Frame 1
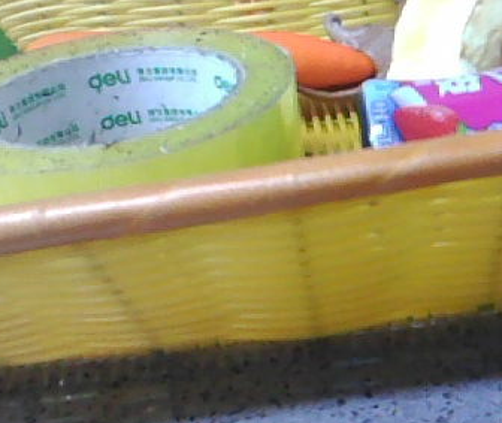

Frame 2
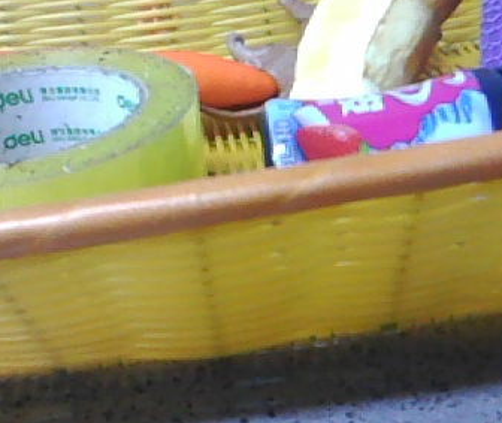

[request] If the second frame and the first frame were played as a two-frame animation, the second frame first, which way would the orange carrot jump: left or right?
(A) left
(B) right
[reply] B
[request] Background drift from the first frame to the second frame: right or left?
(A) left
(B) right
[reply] A
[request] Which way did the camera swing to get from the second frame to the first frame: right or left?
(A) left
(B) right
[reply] A
